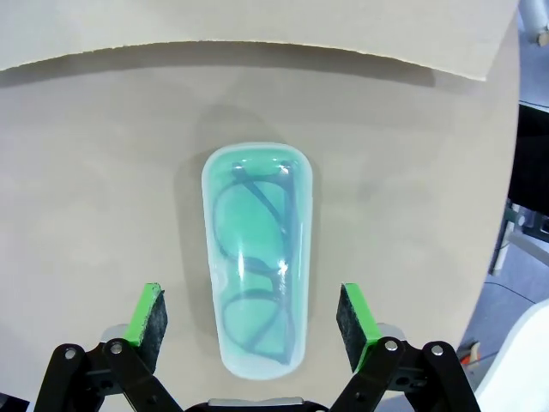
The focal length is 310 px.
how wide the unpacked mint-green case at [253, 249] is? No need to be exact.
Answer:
67 mm
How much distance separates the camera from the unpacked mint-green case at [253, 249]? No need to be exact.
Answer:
190 mm
